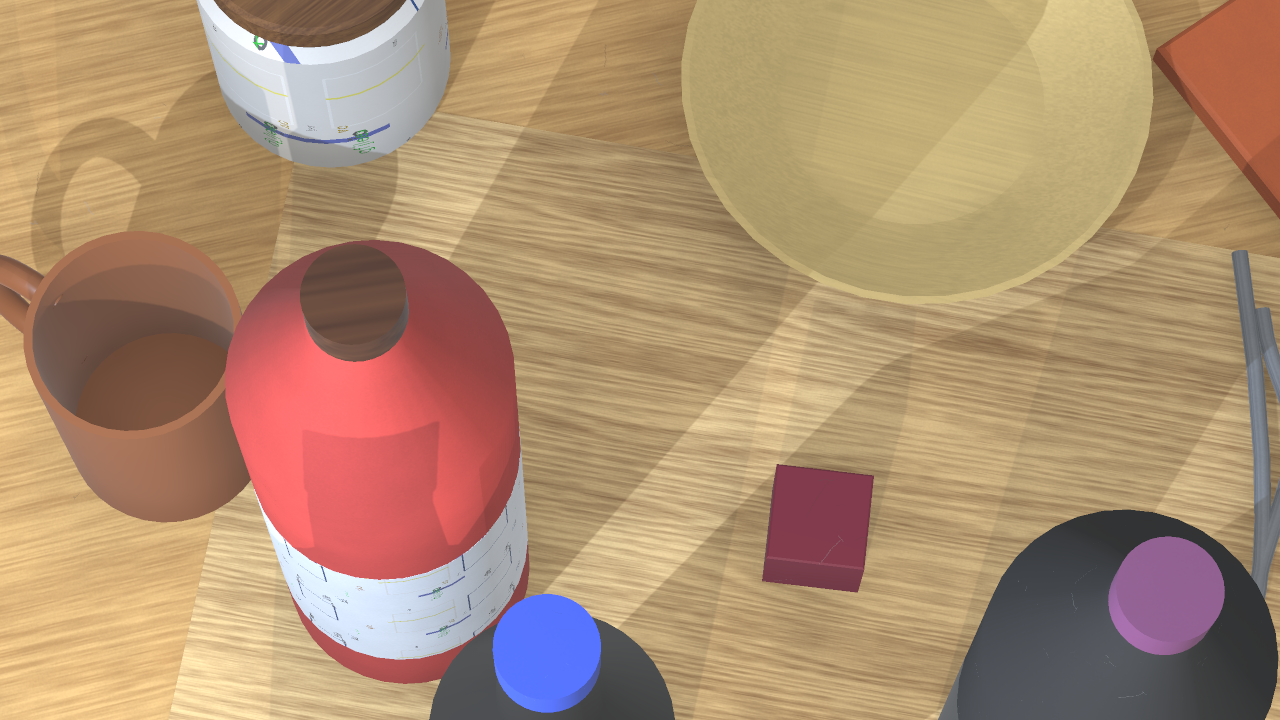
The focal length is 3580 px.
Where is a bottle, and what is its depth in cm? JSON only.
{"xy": [384, 453], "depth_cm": 105.5}
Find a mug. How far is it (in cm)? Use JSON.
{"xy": [135, 369], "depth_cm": 132.5}
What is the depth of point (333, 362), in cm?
102.6
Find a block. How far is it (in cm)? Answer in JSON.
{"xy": [818, 528], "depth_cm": 127.7}
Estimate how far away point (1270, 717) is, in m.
1.294
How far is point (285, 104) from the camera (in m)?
1.291
